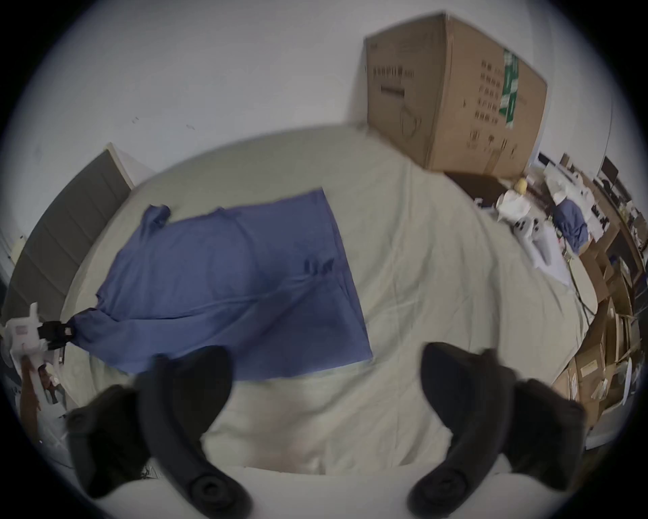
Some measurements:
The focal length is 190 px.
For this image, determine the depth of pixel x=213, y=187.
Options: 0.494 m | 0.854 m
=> 0.494 m
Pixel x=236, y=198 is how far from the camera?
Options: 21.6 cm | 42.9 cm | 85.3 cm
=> 42.9 cm
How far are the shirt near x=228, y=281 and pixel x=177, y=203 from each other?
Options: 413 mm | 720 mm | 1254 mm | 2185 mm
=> 413 mm
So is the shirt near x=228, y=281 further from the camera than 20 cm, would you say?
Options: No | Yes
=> Yes
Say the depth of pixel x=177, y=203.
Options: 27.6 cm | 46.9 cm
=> 46.9 cm
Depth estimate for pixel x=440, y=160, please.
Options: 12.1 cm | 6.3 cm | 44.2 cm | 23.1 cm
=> 44.2 cm
